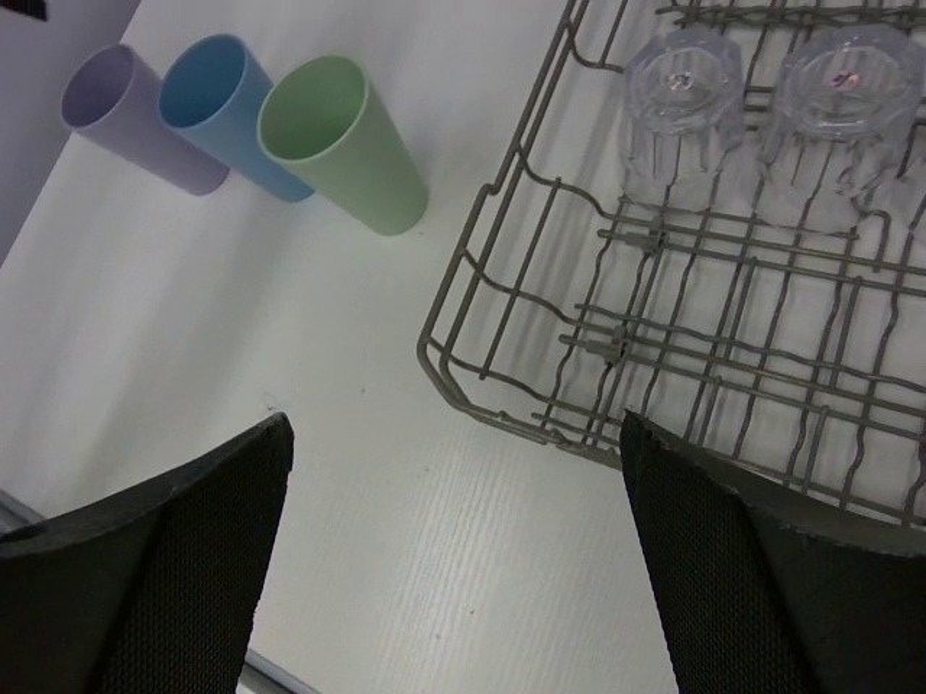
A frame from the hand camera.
**Question:** How far do you reckon the lavender tumbler at (97, 90) is from the dish rack at (770, 343)? Roughly is fine.
**Answer:** ~590 millimetres.

**Question:** Could you tell me how long the green cup at (326, 126) is in the real world? Roughly is fine.
**Answer:** ~131 millimetres.

**Question:** For my lab report, what is the width of the green cup at (326, 126)? Roughly is fine.
**Answer:** ~75 millimetres.

**Question:** Depth comparison between the green cup at (326, 126) and the dish rack at (770, 343): which is farther?
**Answer:** The green cup.

